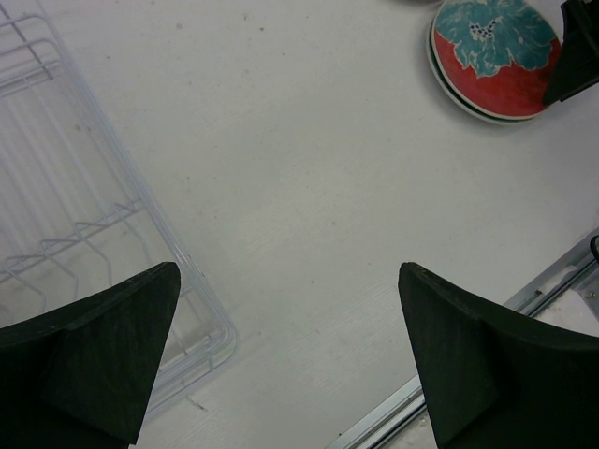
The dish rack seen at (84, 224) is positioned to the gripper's left.
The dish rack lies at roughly 15.7 inches from the camera.
